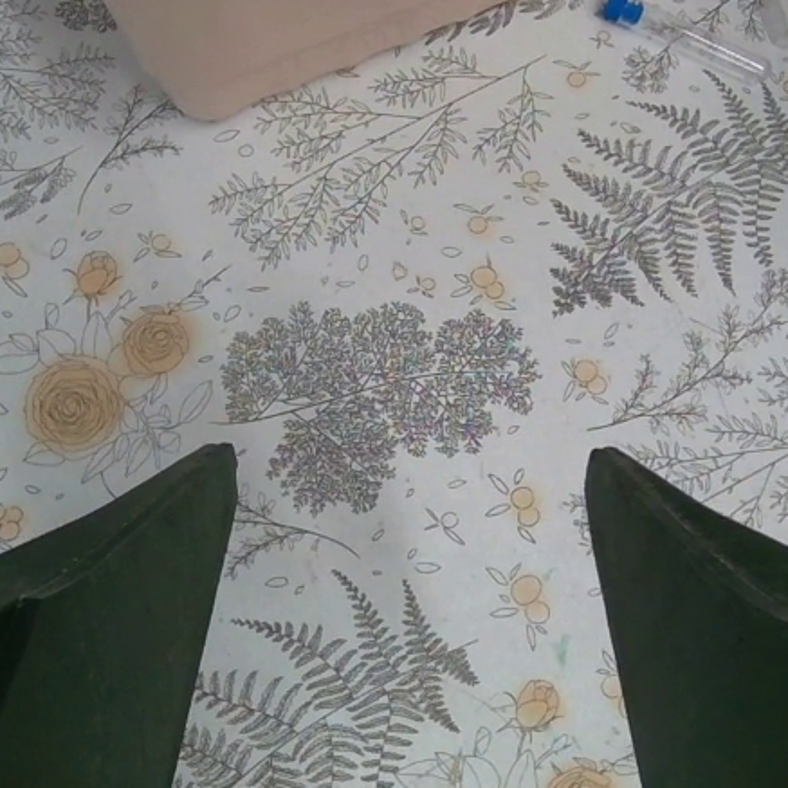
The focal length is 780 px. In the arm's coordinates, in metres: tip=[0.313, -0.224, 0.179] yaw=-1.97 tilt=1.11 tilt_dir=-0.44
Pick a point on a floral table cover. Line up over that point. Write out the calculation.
Floral table cover: at (534, 247)
Where the gripper would land: (383, 507)
Gap right in the image ~ 0.065 m
Gap up in the image ~ 0.113 m
Image right, in the arm's axes = (cos(yaw), sin(yaw)) = (cos(-1.97), sin(-1.97)) = (-0.389, -0.921)
Image up, in the arm's axes = (-sin(yaw), cos(yaw)) = (0.921, -0.389)
Move = gap right * image right + gap up * image up = 0.065 * (-0.389, -0.921) + 0.113 * (0.921, -0.389) = (0.079, -0.104) m
Target = tip + move = (0.313, -0.224) + (0.079, -0.104) = (0.392, -0.328) m
Length of the move = sqrt(0.079**2 + (-0.104)**2) = 0.131 m
Lined up before moving (within 0.02 m)? 0.131 >= 0.02, so no
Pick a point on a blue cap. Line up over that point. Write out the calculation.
Blue cap: at (624, 11)
Where the gripper would land: (383, 507)
Gap right in the image ~ 0.110 m
Gap up in the image ~ 0.231 m
Image right, in the arm's axes = (cos(yaw), sin(yaw)) = (cos(-1.97), sin(-1.97)) = (-0.389, -0.921)
Image up, in the arm's axes = (-sin(yaw), cos(yaw)) = (0.921, -0.389)
Move = gap right * image right + gap up * image up = 0.110 * (-0.389, -0.921) + 0.231 * (0.921, -0.389) = (0.170, -0.191) m
Target = tip + move = (0.313, -0.224) + (0.170, -0.191) = (0.483, -0.415) m
Length of the move = sqrt(0.170**2 + (-0.191)**2) = 0.256 m
Lined up before moving (within 0.02 m)? 0.256 >= 0.02, so no
